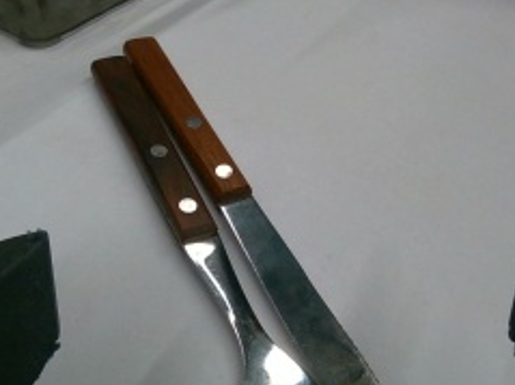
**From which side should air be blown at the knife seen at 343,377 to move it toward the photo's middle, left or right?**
right

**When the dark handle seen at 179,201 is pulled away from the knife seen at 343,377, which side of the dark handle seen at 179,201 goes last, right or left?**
right

